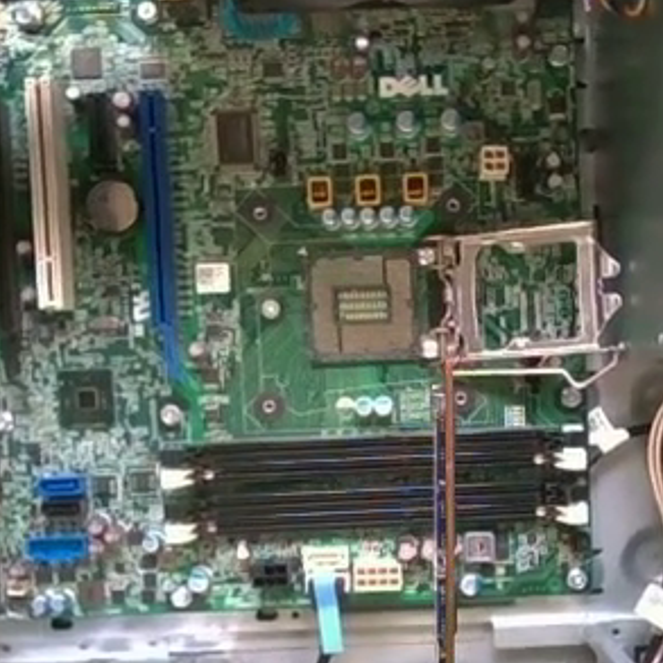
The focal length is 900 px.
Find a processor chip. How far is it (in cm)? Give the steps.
Position in the image: (365, 308)
Opposite edges: (312, 310), (420, 305)
Size in pixels = √((420 - 312)² + (310 - 305)²) = 108 px
Real size ≈ 4.2 cm
Distance = focal length × real size / size in pixels = 900 × 4.2 / 108 = 35.0 cm
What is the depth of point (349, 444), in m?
0.347
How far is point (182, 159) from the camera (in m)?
0.346
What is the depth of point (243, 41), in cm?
34.3
